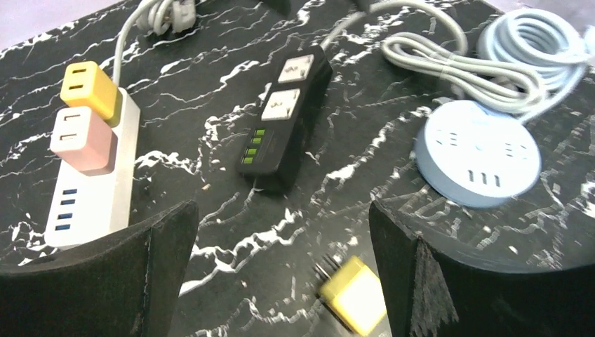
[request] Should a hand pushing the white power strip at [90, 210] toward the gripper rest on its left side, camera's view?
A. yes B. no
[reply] A.
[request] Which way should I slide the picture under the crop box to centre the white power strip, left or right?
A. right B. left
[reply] A.
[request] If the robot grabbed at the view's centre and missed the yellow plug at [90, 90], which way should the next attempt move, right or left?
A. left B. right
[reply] A.
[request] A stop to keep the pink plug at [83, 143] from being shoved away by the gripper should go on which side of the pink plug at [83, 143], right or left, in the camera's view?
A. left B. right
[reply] A.
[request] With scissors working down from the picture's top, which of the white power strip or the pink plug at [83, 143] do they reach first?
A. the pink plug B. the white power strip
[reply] A.
